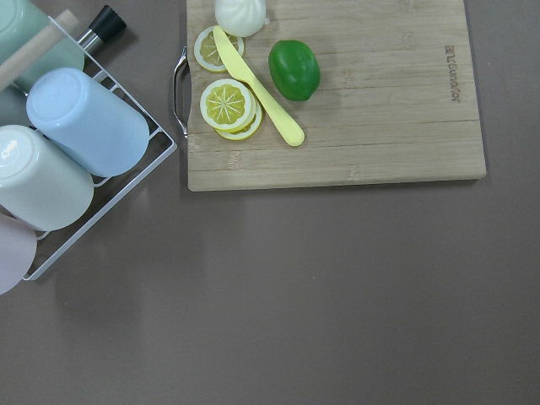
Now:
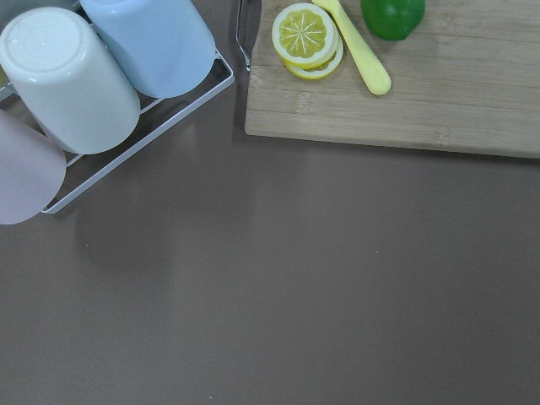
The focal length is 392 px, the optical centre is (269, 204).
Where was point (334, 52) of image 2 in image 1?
[254, 116]
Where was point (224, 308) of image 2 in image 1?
[187, 343]
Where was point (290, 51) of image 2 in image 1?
[217, 119]
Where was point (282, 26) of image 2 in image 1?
[208, 100]
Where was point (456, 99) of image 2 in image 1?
[361, 141]
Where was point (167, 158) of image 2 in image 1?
[127, 219]
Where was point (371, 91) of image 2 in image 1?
[289, 144]
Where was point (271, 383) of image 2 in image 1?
[235, 404]
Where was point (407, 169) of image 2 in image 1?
[330, 203]
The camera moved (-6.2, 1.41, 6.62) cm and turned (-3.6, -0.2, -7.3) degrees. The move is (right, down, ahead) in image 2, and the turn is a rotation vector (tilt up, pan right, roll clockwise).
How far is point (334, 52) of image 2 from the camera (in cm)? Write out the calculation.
In image 1: (254, 116)
Lens distortion: small
Corrected for the turn = (254, 116) rotated by (3.6, 0.2, 7.3) degrees = (268, 89)
Shift in x = 268 - 334 = -66 px
Pixels from centre = 268 - 269 = -1 px
Depth = (focal length × move right - pixels from centre × move ahead) / shift = (392 × (-6.2) - (-1) × 6.62) / (-66) = (-2430.4 - (-6.62)) / (-66) = -2423.78 / (-66) = 36.7 cm
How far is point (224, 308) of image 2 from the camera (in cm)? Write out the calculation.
In image 1: (187, 343)
Lens distortion: small
Corrected for the turn = (187, 343) rotated by (3.6, 0.2, 7.3) degrees = (175, 305)
Shift in x = 175 - 224 = -49 px
Pixels from centre = 175 - 269 = -94 px
Depth = (focal length × move right - pixels from centre × move ahead) / shift = (392 × (-6.2) - (-94) × 6.62) / (-49) = (-2430.4 - (-622.28)) / (-49) = -1808.12 / (-49) = 36.9 cm
